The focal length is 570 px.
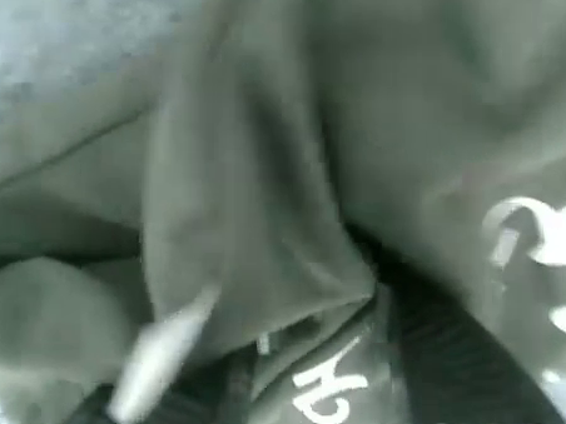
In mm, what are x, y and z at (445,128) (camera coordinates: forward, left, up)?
(109, -32, 16)

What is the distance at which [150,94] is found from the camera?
107 millimetres

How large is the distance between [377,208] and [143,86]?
0.175 feet

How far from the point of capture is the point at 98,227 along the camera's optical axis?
0.124m

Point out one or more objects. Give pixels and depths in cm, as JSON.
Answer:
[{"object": "dark green shirt", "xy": [421, 69], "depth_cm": 10.3}]

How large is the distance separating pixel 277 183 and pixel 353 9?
37 mm

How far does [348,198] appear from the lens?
12.1 centimetres

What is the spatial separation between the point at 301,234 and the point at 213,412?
4.2 centimetres

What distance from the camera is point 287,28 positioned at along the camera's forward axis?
9.7 cm

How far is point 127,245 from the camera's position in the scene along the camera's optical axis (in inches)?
5.00

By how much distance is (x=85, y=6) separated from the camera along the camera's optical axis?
0.104 metres

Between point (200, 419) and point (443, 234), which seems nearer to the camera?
point (200, 419)

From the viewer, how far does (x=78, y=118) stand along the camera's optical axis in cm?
11.0

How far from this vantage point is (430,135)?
4.35 inches

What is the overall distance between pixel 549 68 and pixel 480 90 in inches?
0.50

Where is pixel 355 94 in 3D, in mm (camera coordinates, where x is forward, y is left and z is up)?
(107, -14, 22)
